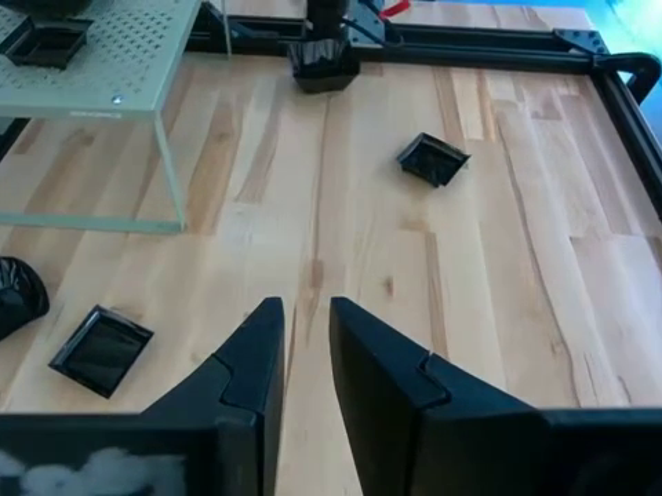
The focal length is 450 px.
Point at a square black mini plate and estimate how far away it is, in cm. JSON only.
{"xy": [102, 349], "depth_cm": 36.8}
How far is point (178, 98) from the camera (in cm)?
58.8
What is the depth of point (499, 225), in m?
0.453
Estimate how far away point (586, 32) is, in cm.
62.2
